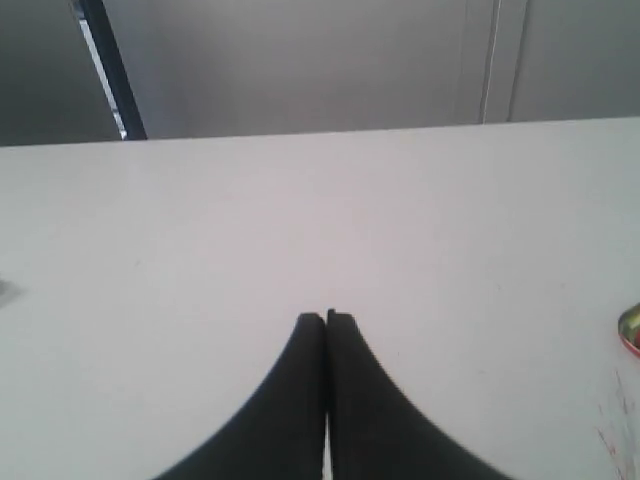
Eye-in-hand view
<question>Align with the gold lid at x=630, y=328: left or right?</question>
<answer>right</answer>
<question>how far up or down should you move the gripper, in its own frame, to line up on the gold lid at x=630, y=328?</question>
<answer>down 15.1cm</answer>
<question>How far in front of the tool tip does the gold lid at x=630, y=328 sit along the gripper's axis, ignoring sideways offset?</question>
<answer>~24.1cm</answer>
